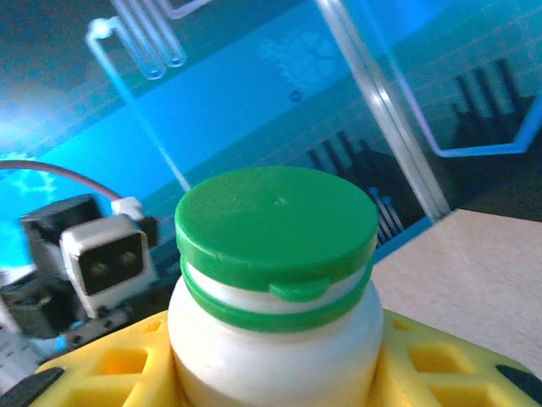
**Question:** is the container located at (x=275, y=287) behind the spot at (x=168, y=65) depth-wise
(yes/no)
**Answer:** no

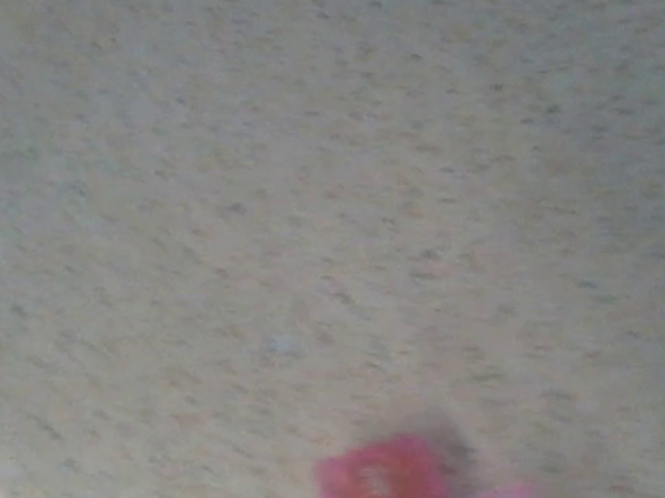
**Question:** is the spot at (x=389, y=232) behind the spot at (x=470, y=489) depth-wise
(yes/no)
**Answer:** yes

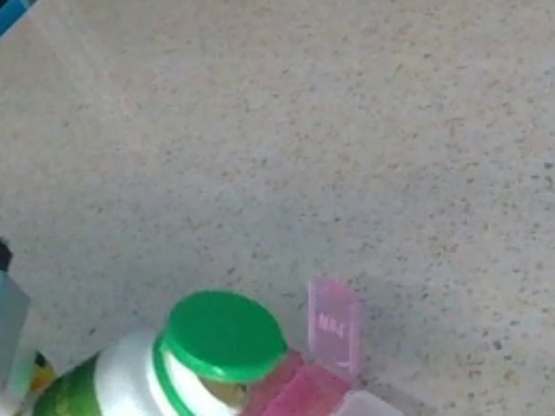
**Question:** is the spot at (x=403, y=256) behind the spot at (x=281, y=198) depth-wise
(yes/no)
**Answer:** no

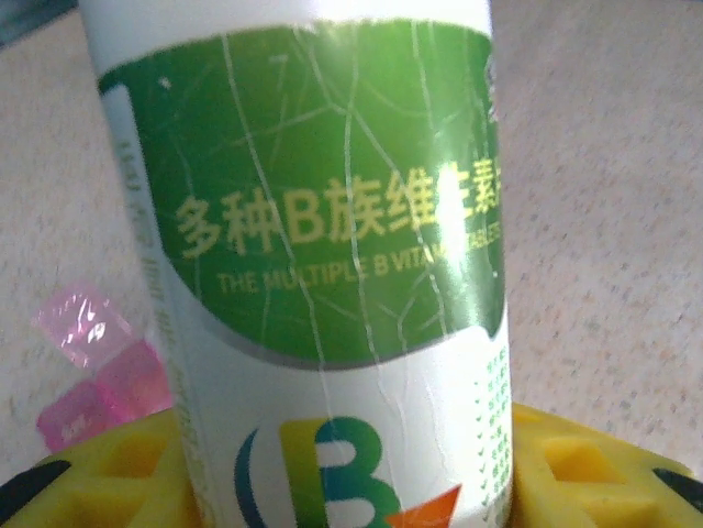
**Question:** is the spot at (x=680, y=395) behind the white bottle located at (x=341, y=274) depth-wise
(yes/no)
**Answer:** yes

